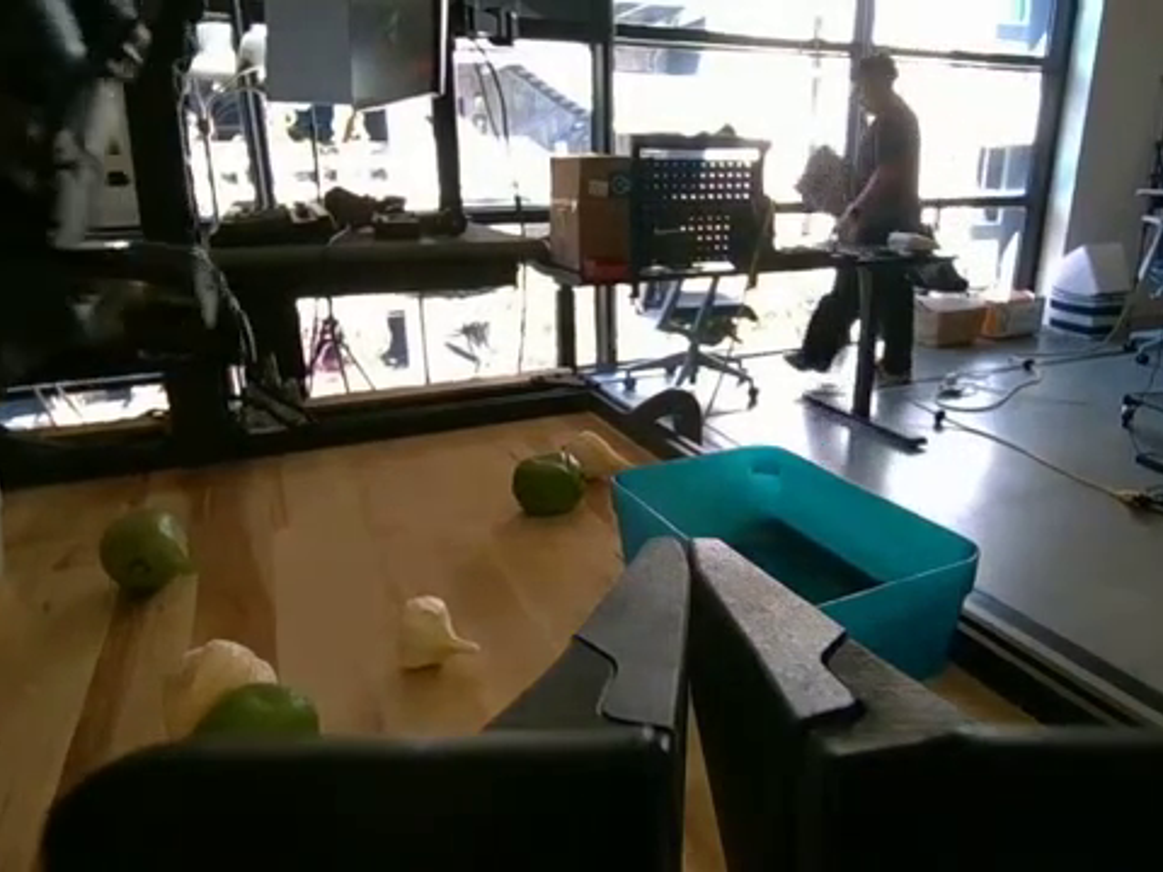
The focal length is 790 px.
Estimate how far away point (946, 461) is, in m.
3.053
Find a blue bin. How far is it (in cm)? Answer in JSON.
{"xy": [868, 560], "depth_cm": 45.1}
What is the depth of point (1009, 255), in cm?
470.8
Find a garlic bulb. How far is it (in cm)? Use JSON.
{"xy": [427, 638], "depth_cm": 39.5}
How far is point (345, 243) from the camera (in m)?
1.039
